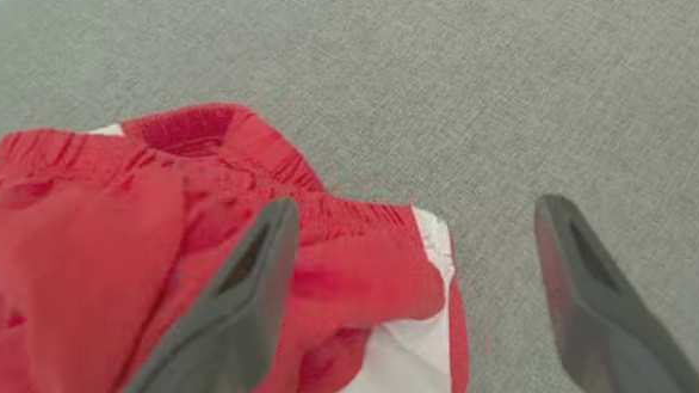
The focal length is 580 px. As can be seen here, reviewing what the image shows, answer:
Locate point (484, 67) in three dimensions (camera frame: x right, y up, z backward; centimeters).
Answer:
(6.5, 6.1, -26.8)

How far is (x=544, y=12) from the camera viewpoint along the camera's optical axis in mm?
279

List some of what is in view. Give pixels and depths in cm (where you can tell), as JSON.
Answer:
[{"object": "red garment", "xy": [41, 282]}, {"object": "grey cushion", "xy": [660, 40], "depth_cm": 26.7}]

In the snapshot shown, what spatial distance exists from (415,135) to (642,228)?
4.14 inches

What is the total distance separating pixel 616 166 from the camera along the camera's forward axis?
0.24m

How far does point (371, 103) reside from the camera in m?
0.27

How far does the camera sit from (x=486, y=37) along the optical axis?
0.28 m

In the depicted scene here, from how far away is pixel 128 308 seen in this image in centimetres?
12.6

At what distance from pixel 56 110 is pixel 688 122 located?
303mm

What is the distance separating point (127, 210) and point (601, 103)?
0.685ft

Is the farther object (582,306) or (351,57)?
(351,57)

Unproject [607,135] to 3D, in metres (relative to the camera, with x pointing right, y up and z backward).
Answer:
(0.116, 0.028, -0.248)

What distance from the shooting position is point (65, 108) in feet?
0.97

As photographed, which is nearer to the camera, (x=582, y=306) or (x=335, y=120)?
(x=582, y=306)

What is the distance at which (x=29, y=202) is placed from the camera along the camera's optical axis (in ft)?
0.47

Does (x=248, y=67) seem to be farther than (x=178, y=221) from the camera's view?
Yes

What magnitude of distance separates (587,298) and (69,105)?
0.926 feet

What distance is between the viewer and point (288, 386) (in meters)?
0.13
